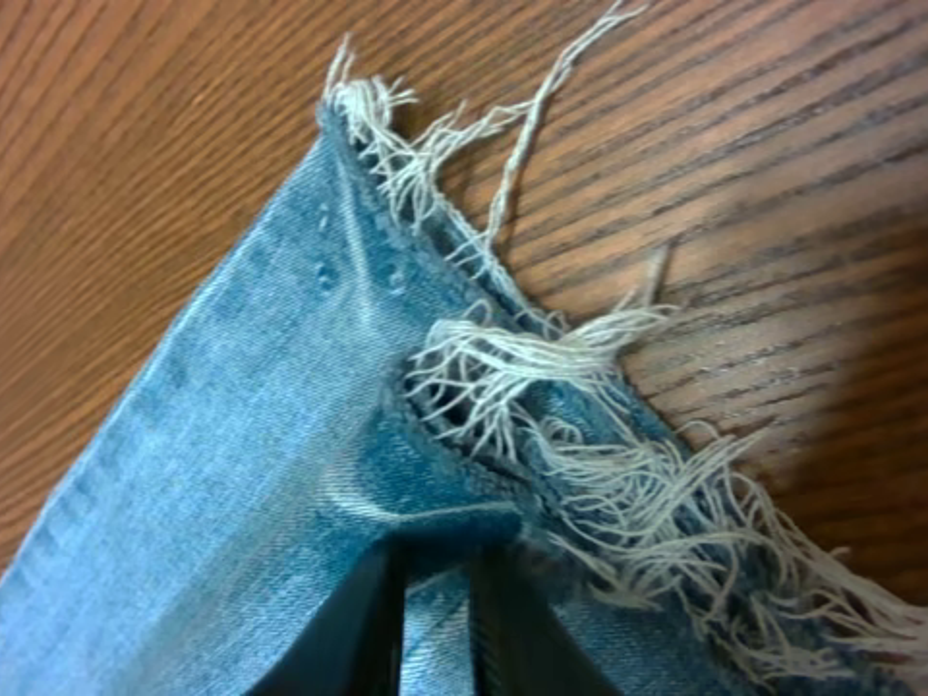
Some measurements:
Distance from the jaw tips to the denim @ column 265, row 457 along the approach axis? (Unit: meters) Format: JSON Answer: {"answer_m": 0.038}
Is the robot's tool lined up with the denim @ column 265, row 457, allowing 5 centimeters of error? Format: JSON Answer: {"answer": true}
